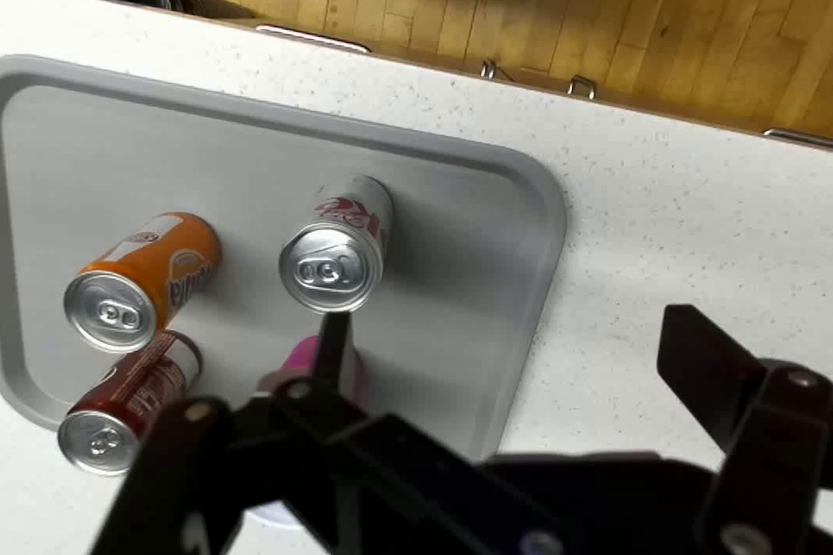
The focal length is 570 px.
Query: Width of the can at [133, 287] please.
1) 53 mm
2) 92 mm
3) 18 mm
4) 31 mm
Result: 1
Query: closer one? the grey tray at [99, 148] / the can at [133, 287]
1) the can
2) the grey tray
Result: 1
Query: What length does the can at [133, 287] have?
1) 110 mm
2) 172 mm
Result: 1
